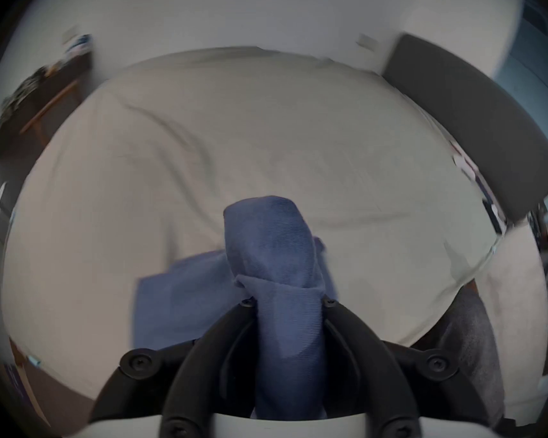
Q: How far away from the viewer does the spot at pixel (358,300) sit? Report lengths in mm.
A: I'd say 196 mm.
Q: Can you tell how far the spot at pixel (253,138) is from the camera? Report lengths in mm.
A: 323 mm, roughly.
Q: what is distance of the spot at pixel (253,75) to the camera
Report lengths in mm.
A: It's about 517 mm away.
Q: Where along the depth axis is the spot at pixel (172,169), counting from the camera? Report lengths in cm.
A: Approximately 25.7 cm.
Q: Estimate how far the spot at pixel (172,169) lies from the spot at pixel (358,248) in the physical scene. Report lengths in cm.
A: They're about 30.4 cm apart.
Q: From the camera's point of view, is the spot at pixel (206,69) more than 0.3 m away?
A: Yes.
